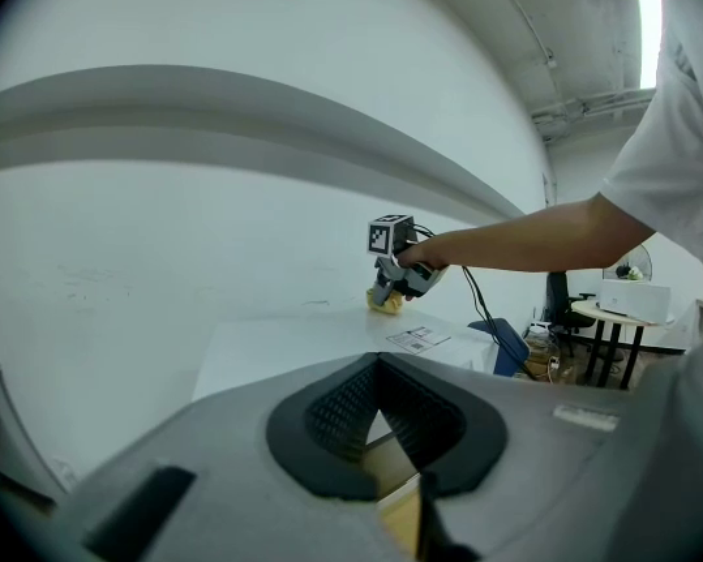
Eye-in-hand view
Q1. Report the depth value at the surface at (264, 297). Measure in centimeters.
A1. approx. 50.5 cm

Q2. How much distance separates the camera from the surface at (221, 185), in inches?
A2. approx. 16.5 in

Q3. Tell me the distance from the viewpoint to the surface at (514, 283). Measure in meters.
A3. approx. 1.406 m

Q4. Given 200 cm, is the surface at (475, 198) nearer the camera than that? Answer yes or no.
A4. yes

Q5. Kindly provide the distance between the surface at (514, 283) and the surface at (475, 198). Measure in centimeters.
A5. approx. 98.5 cm

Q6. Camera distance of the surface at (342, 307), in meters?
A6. approx. 0.618 m

